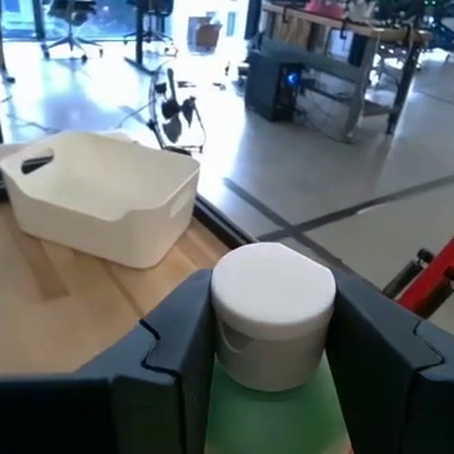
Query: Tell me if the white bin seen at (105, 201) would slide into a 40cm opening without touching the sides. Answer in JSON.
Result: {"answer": true}
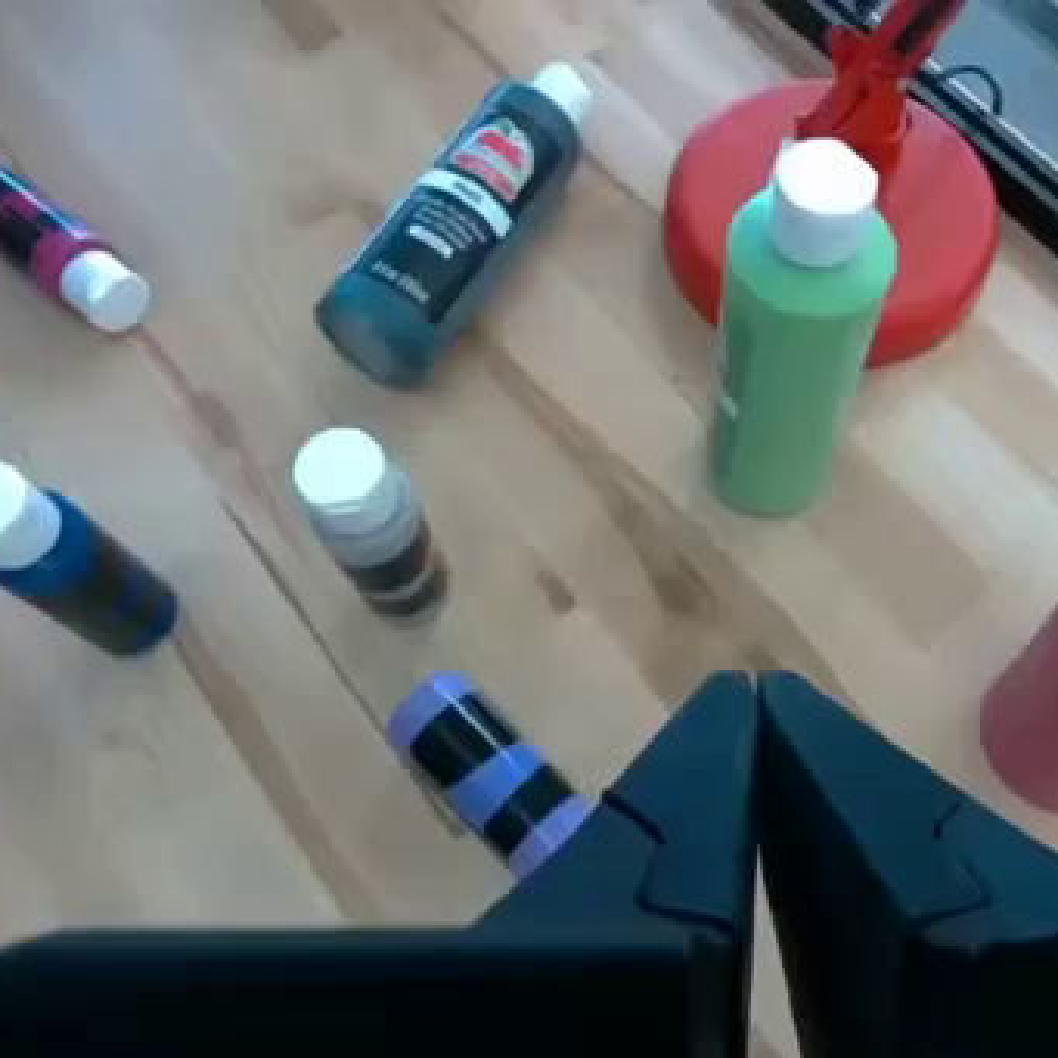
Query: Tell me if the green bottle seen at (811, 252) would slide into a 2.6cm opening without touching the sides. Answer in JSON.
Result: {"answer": false}
